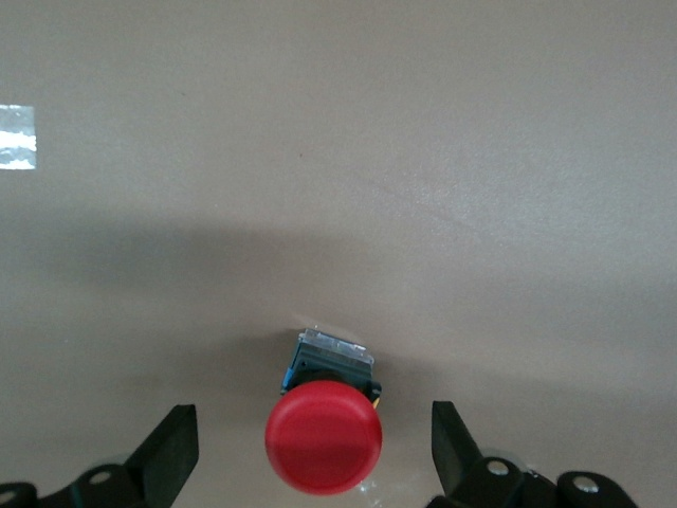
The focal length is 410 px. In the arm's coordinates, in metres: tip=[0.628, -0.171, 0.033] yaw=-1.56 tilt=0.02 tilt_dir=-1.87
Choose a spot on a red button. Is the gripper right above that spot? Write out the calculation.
Red button: at (323, 429)
Where the gripper would land: (316, 413)
Offset right in the picture ≈ 0.004 m
Offset up in the picture ≈ 0.010 m (measured parallel to the ground, though from here the point appears below the landing spot)
Picture right, in the arm's axes = (cos(yaw), sin(yaw)) = (cos(-1.56), sin(-1.56)) = (0.011, -1.000)
Picture up, in the arm's axes = (-sin(yaw), cos(yaw)) = (1.000, 0.011)
Move = offset right * picture right + offset up * picture up = 0.004 * (0.011, -1.000) + 0.010 * (1.000, 0.011) = (0.010, -0.004) m
New position = tip + move = (0.628, -0.171) + (0.010, -0.004) = (0.638, -0.175) m
Distance to move = sqrt(0.010^2 + (-0.004)^2) = 0.011 m
Lined up (within 0.02 m)? 0.011 < 0.02, so yes
